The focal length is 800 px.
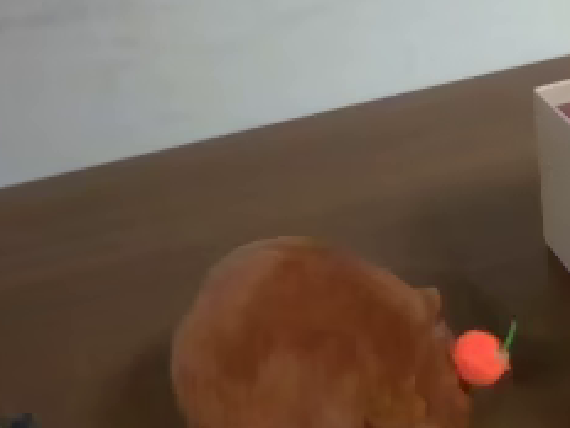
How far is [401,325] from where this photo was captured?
293 mm

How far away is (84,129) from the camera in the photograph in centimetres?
62.0

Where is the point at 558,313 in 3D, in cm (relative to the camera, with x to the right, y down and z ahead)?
(13.2, 4.8, 37.0)

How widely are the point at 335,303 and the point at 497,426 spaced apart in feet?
0.306

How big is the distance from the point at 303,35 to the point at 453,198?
0.193 m

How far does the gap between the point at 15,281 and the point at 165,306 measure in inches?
4.41

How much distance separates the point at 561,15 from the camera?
61.2 cm

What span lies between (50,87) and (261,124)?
0.496 feet

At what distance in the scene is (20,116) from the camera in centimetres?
61.1

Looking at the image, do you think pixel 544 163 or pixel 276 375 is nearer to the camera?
pixel 276 375

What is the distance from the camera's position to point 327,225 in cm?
48.7

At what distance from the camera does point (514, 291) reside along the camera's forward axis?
393mm

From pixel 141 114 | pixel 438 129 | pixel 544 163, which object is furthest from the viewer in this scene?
pixel 141 114

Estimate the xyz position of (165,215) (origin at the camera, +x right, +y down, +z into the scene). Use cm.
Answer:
(-7.4, 0.0, 54.2)

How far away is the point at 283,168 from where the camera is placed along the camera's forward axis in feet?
1.851

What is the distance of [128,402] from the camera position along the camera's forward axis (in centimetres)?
39.7

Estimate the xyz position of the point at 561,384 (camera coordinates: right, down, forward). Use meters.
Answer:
(0.119, 0.074, 0.332)

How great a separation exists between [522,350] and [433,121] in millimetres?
255

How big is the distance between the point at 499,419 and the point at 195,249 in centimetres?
23.1

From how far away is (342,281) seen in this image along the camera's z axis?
0.293 metres

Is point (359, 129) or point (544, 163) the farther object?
point (359, 129)

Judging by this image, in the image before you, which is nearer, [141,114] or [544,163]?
[544,163]

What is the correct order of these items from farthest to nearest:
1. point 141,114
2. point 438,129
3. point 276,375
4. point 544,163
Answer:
point 141,114 → point 438,129 → point 544,163 → point 276,375
